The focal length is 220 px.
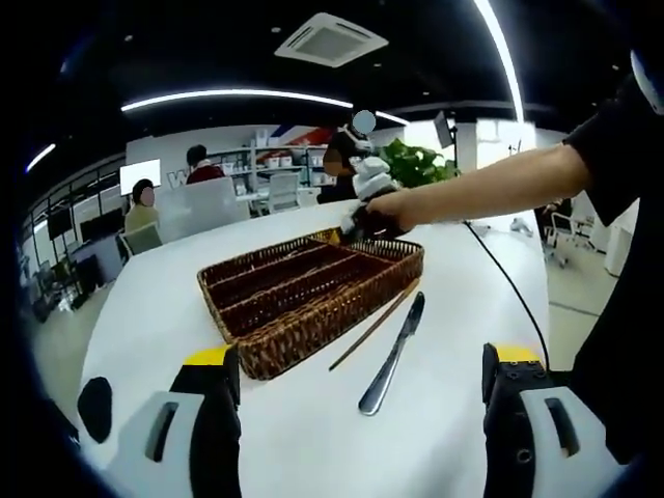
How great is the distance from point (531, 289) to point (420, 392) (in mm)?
302

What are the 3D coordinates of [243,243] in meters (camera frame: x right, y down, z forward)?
(-0.354, -0.040, 0.644)

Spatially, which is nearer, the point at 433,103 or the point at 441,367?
the point at 441,367

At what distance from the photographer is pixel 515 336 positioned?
212mm

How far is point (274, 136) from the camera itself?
441.5cm

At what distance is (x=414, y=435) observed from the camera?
0.13m

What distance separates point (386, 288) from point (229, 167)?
5.21 meters

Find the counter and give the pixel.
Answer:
(145, 323)

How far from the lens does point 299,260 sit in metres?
0.39

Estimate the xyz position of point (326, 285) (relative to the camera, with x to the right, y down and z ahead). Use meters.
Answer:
(-0.041, 0.046, 0.334)

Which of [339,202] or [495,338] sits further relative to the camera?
[339,202]

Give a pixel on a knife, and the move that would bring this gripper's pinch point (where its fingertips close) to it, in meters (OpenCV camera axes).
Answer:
[392,355], offset (0.045, 0.058, 0.095)

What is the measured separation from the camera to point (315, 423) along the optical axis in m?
0.15

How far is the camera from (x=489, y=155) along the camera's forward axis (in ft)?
13.05

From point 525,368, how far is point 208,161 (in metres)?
2.48

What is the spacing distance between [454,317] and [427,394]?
0.13 meters

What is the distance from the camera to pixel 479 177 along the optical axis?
26.3 cm

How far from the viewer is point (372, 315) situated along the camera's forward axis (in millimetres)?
289

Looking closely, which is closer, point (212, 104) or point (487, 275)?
point (487, 275)
